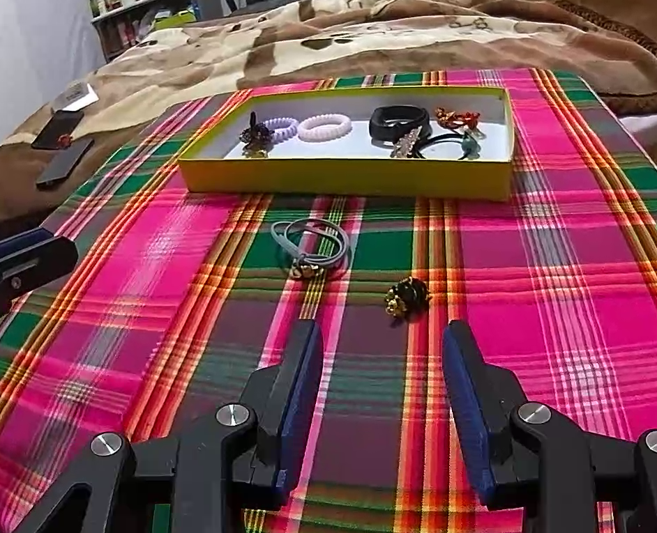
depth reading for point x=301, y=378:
9.5 centimeters.
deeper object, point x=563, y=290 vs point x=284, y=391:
Point x=563, y=290.
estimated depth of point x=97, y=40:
209.8 centimeters.
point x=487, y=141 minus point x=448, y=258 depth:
9.5 centimeters.
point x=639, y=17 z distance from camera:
62.1 centimeters.
